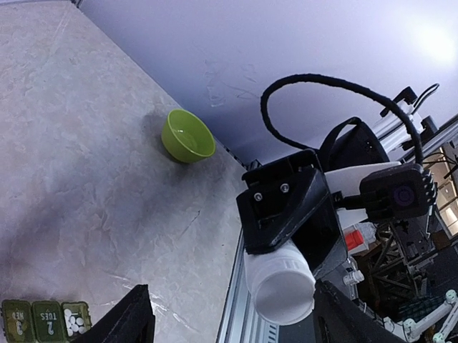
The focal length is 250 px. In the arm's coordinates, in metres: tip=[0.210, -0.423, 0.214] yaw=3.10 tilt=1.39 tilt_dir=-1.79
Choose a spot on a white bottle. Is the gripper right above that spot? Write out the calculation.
White bottle: at (280, 280)
Going straight down, the gripper lands at: (91, 336)
Offset right in the image ≈ 0.014 m
Offset up in the image ≈ 0.007 m
Image right, in the arm's axes = (cos(yaw), sin(yaw)) = (cos(3.10), sin(3.10)) = (-0.999, 0.042)
Image up, in the arm's axes = (-sin(yaw), cos(yaw)) = (-0.042, -0.999)
Move = offset right × image right + offset up × image up = 0.014 × (-0.999, 0.042) + 0.007 × (-0.042, -0.999) = (-0.014, -0.006) m
Goal = tip + move = (0.210, -0.423) + (-0.014, -0.006) = (0.196, -0.429) m
Distance to move = √((-0.014)² + (-0.006)²) = 0.015 m
Lined up (within 0.02 m)? 0.015 < 0.02, so yes
